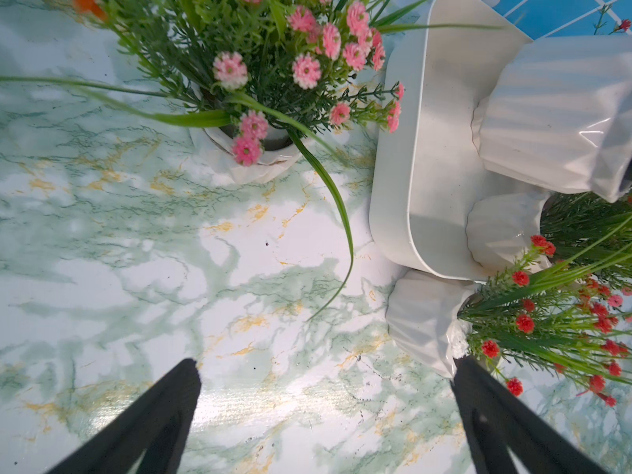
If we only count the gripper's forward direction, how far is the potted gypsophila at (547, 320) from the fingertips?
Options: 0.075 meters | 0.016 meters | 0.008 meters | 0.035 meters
0.075 meters
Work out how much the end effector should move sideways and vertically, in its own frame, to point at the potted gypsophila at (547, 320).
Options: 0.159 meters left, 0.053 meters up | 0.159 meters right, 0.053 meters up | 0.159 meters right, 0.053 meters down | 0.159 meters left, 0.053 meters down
0.159 meters right, 0.053 meters down
